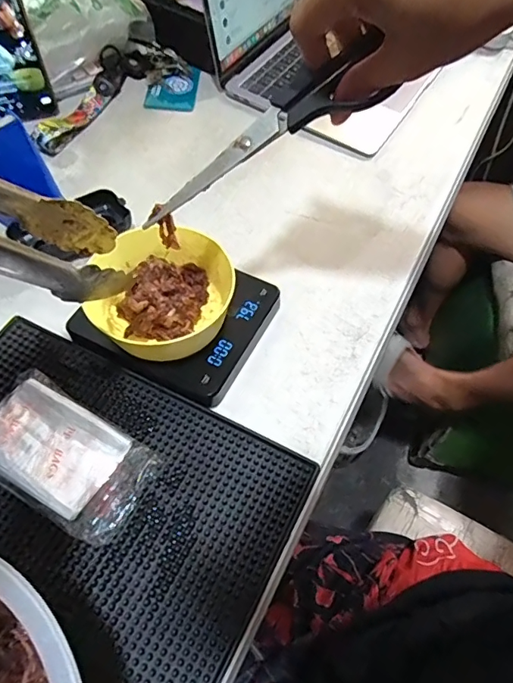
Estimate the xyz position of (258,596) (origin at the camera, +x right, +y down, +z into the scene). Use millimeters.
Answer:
(2, 174, 316)

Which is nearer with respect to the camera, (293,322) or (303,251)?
(293,322)

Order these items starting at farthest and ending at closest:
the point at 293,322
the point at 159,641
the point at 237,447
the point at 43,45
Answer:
the point at 43,45
the point at 293,322
the point at 237,447
the point at 159,641

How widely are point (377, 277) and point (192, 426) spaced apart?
231mm

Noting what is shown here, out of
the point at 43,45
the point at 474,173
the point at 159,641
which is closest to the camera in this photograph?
the point at 159,641

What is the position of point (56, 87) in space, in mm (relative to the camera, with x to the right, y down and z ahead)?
(-237, -301, 590)

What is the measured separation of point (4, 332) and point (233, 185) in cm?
27.7

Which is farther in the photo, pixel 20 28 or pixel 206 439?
pixel 20 28

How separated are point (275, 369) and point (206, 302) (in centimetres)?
8.4

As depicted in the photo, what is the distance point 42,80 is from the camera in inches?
21.88

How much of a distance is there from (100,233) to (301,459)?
0.22 metres

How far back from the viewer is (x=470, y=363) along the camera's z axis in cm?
125.1

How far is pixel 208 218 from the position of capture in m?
0.50

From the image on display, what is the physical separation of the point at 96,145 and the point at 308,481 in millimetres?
452

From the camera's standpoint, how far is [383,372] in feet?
2.58

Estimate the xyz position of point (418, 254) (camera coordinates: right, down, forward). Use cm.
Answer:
(16.8, -8.9, 48.6)

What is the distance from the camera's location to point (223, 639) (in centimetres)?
30.4

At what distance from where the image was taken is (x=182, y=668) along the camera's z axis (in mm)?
293

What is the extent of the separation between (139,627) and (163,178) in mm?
435

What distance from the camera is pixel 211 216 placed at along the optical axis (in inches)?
19.97

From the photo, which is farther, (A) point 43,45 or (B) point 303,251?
(A) point 43,45

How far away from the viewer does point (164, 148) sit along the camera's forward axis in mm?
567

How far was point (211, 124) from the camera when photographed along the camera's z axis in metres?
0.60
